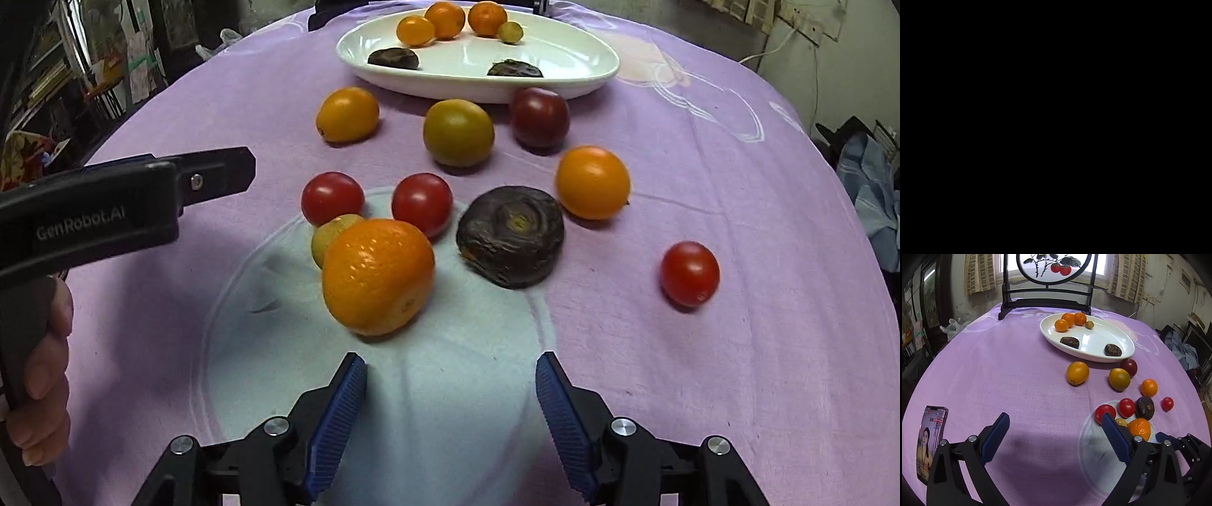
Point column 1055, row 331 — depth? I need it in cm. Reply in plain English.
It's roughly 30.1 centimetres from the lens.

Is the white plate at column 1124, row 351 out past 14 centimetres from the camera? (yes/no)
yes

Quick sanity check: the black-framed round screen at column 1045, row 304 more than 80 centimetres out from the camera? (yes/no)
no

How far off is point column 1094, row 378 from whoever took this picture? I need it in cm. Reply in plain English.
The camera is 21.0 centimetres from point column 1094, row 378.

